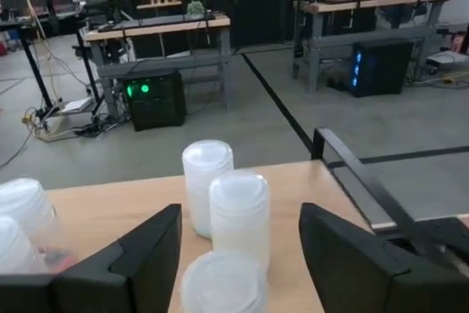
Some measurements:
Question: What is the distance between the camera and the bottle seen at column 16, row 200 (meters)?
Answer: 0.161 metres

